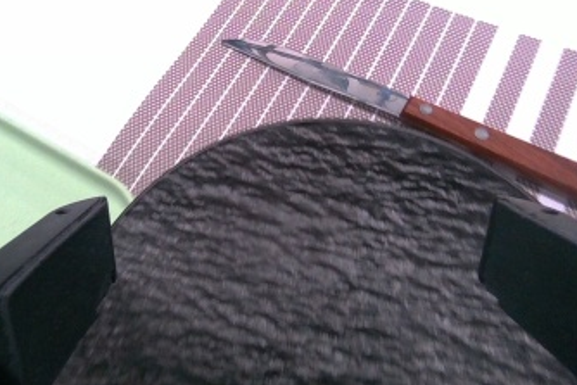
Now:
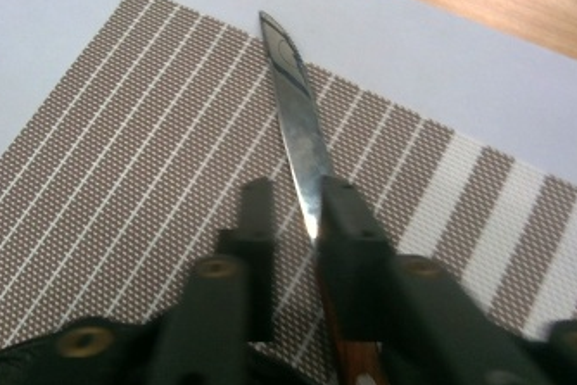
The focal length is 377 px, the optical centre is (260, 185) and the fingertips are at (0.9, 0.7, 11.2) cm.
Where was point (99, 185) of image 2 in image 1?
[249, 78]
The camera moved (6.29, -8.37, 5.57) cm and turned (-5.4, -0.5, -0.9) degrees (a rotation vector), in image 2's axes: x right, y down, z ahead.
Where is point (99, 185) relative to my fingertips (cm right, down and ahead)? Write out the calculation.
In image 1: (249, 78)
Lens distortion: small
With the camera's turn undone = (249, 78) rotated by (5.4, 0.5, 0.9) degrees = (254, 38)
Shift in x = 254 - 99 = 155 px
Pixels from centre = 254 - 260 = -6 px
Depth = (focal length · move right - pixels from centre · move ahead) / shift = (377 · 6.29 - (-6) · 5.57) / 155 = (2371.33 - (-33.42)) / 155 = 2404.75 / 155 = 15.5 cm
Right of the camera = (x - centre x) · depth / focal length = (99 - 260) · 15.5 / 377 = -6.6 cm
Down from the camera = (y - centre y) · depth / focal length = (185 - 185) · 15.5 / 377 = 0.0 cm
From the fingertips = (right, down, depth) - fingertips = (-6.6, 0.0, 15.5) - (0.9, 0.7, 11.2) = (-7.5, -0.7, 4.3) cm
Would the fingertips close on that exact spot? no
